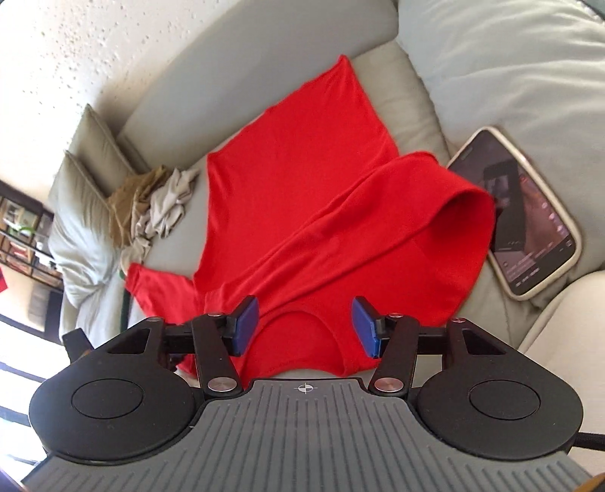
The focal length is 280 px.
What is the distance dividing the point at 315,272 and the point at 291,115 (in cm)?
34.7

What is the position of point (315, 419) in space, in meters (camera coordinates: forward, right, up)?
(0.048, 0.001, -0.035)

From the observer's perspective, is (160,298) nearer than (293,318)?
No

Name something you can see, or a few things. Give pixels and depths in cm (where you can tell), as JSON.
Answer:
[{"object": "smartphone", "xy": [518, 219], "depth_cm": 19.4}, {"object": "tan garment", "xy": [132, 200]}]

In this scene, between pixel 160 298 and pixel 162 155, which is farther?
pixel 162 155

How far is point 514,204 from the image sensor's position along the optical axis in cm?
19.9

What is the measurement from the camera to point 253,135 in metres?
0.565

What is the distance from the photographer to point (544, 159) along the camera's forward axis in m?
0.173

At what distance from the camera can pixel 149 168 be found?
0.848 m

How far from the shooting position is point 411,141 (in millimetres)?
330

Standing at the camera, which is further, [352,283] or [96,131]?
[96,131]

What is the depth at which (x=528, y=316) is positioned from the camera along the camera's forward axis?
177 mm

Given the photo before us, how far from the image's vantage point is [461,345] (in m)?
0.072

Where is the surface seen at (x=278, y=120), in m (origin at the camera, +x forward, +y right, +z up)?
(0.528, -0.061, 0.241)

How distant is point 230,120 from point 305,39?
0.287m

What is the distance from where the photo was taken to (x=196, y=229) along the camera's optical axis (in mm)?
562

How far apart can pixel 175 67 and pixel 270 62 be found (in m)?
0.280

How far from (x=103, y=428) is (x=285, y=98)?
2.030 feet
